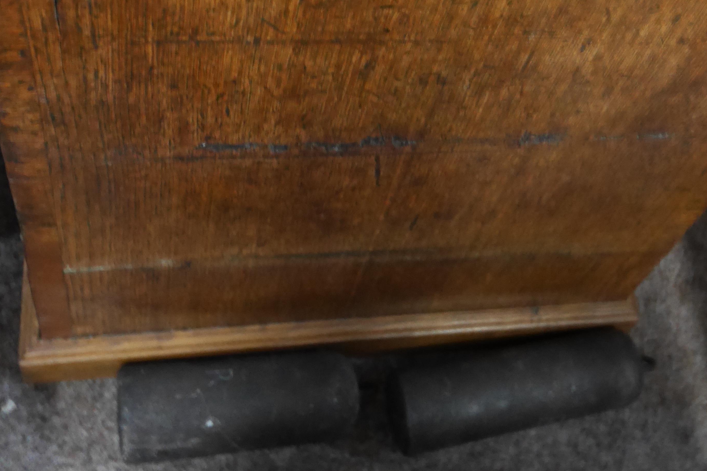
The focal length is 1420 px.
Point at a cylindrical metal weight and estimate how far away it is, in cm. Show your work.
Position in the image: (511, 388)
Opposite edges: (390, 414), (644, 361)
Apparent size = √((644 − 390)² + (414 − 361)²) = 259 px
Actual size ≈ 19.5 cm
Distance = focal length × actual size / apparent size = 1420 × 19.5 / 259 = 106.9 cm
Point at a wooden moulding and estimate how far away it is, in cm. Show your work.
Position in the image: (298, 333)
Opposite edges: (18, 352), (635, 314)
Apparent size = √((635 − 18)² + (352 − 314)²) = 618 px
Actual size ≈ 45.7 cm
Distance = focal length × actual size / apparent size = 1420 × 45.7 / 618 = 105.0 cm
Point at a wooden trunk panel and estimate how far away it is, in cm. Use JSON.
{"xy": [394, 105], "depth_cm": 76.6}
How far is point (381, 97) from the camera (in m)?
0.758
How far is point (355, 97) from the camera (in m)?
0.755
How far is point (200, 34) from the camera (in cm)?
69.1
